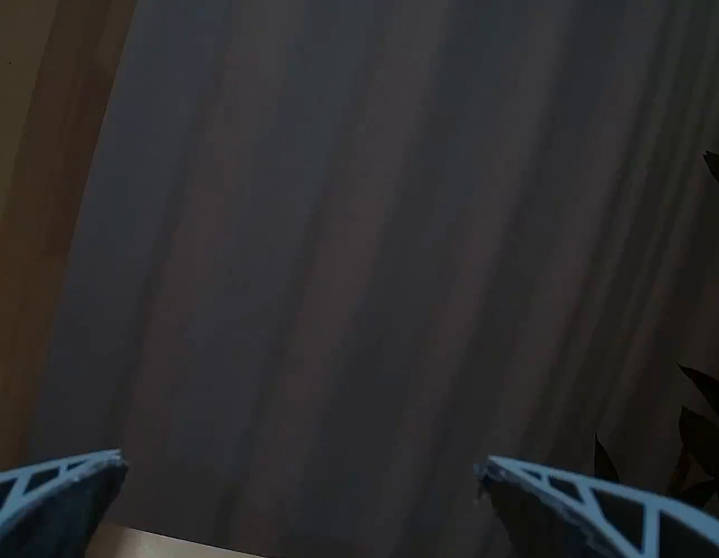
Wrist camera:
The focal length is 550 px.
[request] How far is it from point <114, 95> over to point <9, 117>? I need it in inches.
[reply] The distance is about 27.9 inches.
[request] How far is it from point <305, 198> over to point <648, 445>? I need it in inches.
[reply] The distance is about 32.3 inches.
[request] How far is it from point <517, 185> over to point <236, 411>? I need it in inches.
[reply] The distance is about 24.7 inches.
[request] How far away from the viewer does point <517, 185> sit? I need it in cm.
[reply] Roughly 95.7 centimeters.
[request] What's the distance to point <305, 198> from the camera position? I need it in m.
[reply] 0.911 meters from the camera.
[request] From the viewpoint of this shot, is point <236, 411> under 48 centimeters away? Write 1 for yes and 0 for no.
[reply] 0
